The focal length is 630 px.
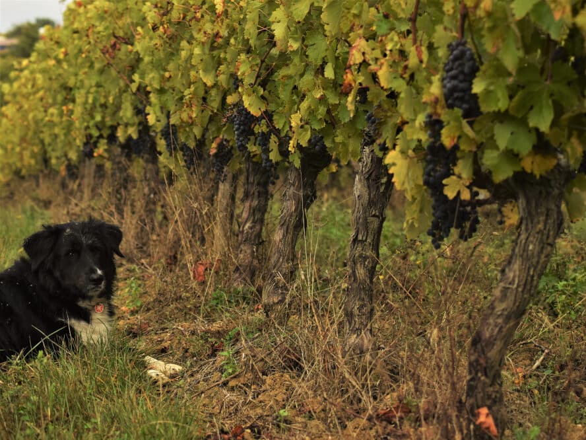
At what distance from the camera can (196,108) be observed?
6.23m

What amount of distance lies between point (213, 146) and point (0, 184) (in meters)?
13.3

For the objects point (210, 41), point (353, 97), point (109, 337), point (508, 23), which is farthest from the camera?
point (210, 41)

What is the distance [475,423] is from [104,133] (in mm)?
8225

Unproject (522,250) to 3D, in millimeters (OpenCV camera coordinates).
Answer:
(1095, 146, 2996)

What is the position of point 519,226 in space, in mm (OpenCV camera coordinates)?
(1163, 36, 3229)

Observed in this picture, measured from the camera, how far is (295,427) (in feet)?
12.0

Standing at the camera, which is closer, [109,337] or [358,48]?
[358,48]

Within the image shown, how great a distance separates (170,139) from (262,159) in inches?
72.7

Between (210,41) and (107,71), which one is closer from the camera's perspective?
(210,41)

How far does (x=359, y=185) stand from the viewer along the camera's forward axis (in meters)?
4.18

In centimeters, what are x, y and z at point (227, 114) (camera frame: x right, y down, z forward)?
(-61, -98, 586)

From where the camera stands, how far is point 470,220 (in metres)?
3.16

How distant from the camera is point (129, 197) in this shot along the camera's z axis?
30.3 ft

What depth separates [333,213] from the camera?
34.2 feet

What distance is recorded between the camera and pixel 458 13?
2.79 m

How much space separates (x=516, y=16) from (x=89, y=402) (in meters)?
3.10

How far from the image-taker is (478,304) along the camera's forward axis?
493 cm

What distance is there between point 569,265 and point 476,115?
3.91 meters

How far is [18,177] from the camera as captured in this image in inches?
669

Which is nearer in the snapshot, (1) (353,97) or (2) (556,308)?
(1) (353,97)

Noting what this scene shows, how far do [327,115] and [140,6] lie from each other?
4.65 meters

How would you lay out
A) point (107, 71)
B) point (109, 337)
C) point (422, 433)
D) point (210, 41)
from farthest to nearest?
point (107, 71), point (210, 41), point (109, 337), point (422, 433)
